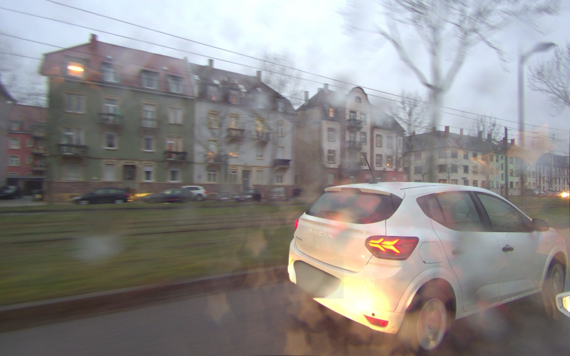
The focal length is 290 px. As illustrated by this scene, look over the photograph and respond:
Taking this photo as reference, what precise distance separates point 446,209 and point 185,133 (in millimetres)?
36281

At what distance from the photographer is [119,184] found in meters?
32.3

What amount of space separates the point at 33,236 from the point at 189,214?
5796 millimetres

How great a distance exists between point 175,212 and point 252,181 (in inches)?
1068

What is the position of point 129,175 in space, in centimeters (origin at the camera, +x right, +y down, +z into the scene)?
(-1848, -50, 3430)

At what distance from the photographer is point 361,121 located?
5049 centimetres

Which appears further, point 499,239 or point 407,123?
point 407,123

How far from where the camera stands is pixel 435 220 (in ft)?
9.33

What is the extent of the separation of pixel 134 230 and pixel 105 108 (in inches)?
1403

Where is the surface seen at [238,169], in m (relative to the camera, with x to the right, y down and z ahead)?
(-6.56, -1.32, 39.34)

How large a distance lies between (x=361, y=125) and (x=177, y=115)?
99.0 ft

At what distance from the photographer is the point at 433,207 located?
2899mm

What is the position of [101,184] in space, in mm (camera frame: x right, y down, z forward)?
(-19921, 463, 31450)

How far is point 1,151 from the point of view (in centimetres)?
3540

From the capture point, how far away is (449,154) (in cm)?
6380

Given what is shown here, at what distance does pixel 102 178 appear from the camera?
103 ft

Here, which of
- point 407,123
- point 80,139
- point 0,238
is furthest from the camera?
point 80,139

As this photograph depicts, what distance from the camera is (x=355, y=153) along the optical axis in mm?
49640

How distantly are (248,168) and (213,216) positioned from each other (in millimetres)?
30097

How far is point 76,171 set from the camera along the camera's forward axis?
30.5 m

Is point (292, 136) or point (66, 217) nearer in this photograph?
point (66, 217)

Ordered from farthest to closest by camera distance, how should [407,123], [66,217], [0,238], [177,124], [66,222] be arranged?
[177,124] > [407,123] > [66,217] > [66,222] > [0,238]

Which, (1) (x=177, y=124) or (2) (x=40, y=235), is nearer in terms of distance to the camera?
(2) (x=40, y=235)
